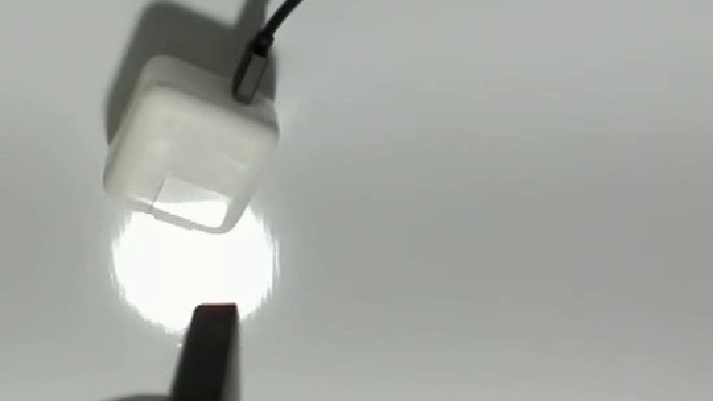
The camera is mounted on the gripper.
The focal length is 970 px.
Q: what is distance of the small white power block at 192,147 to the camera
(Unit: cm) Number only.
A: 28.7
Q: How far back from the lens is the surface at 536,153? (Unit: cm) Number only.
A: 33.8
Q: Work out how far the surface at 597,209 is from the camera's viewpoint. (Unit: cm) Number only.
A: 35.2
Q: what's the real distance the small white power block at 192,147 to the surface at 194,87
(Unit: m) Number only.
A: 0.018
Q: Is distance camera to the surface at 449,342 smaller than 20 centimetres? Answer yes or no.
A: no
